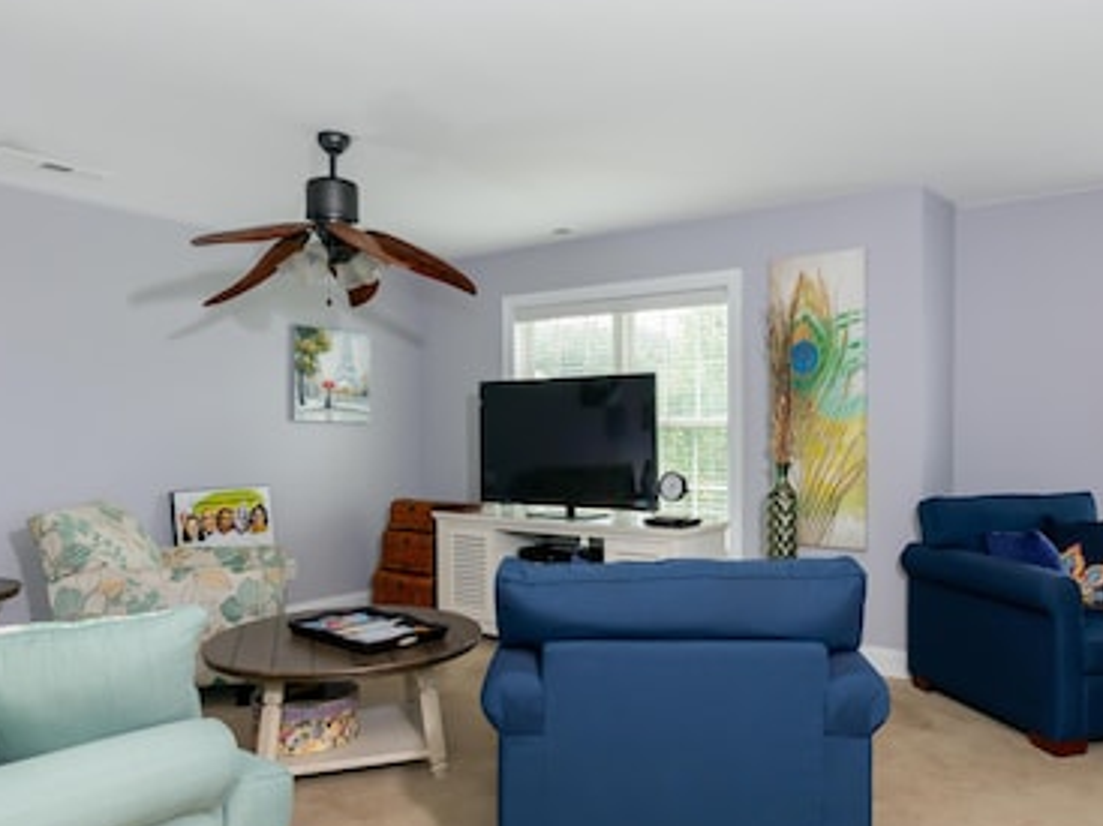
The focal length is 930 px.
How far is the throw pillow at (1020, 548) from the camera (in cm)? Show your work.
Opposite edges: (984, 538), (1062, 555)
Actual size ≈ 33.3 cm
Size in pixels = √((1062 − 984)² + (555 − 538)²) = 80 px
Depth = focal length × actual size ÷ size in pixels = 930 × 33.3 ÷ 80 = 387.1 cm
